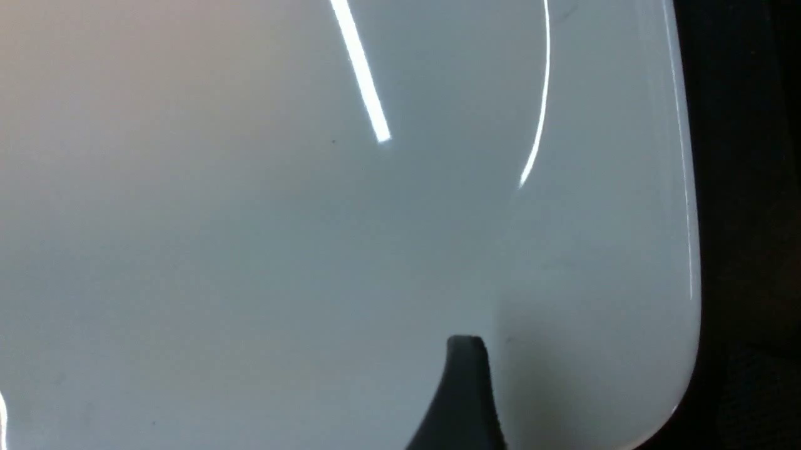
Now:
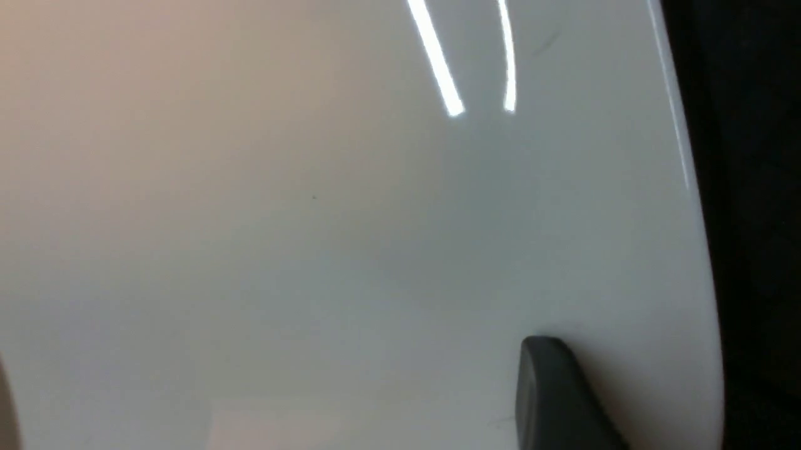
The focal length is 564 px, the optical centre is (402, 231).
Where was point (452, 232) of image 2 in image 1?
[380, 194]
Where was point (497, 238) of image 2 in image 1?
[417, 197]
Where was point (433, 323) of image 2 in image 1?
[366, 273]
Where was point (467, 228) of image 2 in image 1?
[392, 190]
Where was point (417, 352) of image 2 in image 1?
[353, 299]
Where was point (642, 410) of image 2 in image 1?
on the gripper
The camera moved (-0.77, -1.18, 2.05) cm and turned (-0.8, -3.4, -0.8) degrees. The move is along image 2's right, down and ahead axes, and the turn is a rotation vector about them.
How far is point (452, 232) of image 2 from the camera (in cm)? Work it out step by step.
Same point in image 1: (380, 194)
Lens distortion: small
Without the rotation = (380, 194) rotated by (0.8, 3.4, 0.8) degrees = (414, 186)
Parallax in y = 186 - 232 = -46 px
Pixels from centre = 186 - 231 = -45 px
Depth = (focal length * move down - pixels from centre * move ahead) / parallax = (564 * (-1.18) - (-45) * 2.05) / (-46) = (-665.52 - (-92.25)) / (-46) = -573.27 / (-46) = 12.5 cm
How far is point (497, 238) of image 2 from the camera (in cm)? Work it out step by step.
Same point in image 1: (417, 197)
Lens distortion: small
Without the rotation = (417, 197) rotated by (0.8, 3.4, 0.8) degrees = (451, 189)
Parallax in y = 189 - 238 = -49 px
Pixels from centre = 189 - 231 = -42 px
Depth = (focal length * move down - pixels from centre * move ahead) / parallax = (564 * (-1.18) - (-42) * 2.05) / (-49) = (-665.52 - (-86.1)) / (-49) = -579.42 / (-49) = 11.8 cm
